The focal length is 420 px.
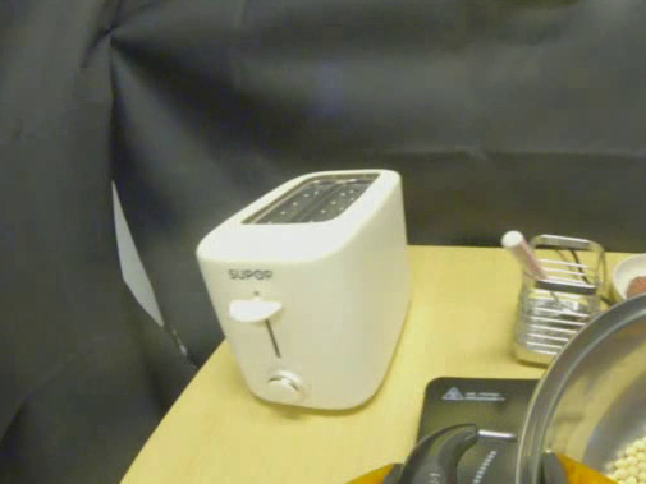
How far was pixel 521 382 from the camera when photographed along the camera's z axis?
257mm

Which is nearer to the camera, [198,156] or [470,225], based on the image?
[470,225]

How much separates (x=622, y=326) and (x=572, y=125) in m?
0.433

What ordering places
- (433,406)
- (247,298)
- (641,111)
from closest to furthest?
(433,406) → (247,298) → (641,111)

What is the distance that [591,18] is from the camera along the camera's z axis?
1.318 feet

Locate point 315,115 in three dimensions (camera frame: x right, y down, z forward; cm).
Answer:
(-2.3, -21.1, 58.7)

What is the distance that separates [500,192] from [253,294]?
0.418 meters

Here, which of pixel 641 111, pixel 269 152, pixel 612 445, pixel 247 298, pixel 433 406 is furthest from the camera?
pixel 269 152

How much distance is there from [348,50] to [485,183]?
301 mm

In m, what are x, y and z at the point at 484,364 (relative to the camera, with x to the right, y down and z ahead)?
(0.152, 0.136, 0.356)

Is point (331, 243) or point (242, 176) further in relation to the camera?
point (242, 176)

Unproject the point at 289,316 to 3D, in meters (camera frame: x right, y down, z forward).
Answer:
(-0.025, 0.058, 0.288)

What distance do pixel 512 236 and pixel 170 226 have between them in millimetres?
625

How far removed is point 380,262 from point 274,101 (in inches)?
15.04

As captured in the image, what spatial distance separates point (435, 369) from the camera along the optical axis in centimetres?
36.2

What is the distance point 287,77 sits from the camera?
57.3 cm

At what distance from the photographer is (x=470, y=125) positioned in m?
0.525

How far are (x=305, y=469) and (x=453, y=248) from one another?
0.445 meters

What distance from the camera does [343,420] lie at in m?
0.320

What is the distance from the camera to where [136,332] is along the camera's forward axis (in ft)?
2.242

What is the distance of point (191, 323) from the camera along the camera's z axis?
2.731 ft

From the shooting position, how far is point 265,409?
1.144ft

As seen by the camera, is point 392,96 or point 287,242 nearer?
point 287,242
